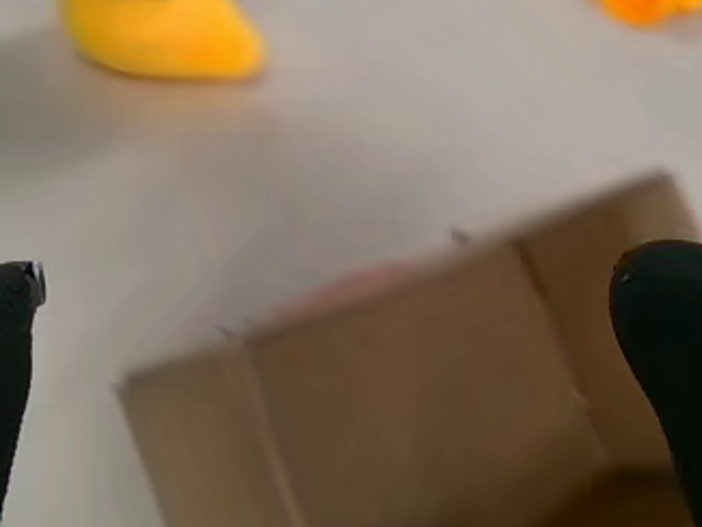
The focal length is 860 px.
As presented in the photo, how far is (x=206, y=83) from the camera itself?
41.5cm

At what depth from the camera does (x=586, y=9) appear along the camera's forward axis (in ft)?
2.043

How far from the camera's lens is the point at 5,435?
8.7 cm

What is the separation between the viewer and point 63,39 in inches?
16.13

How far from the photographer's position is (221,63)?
39.2 centimetres
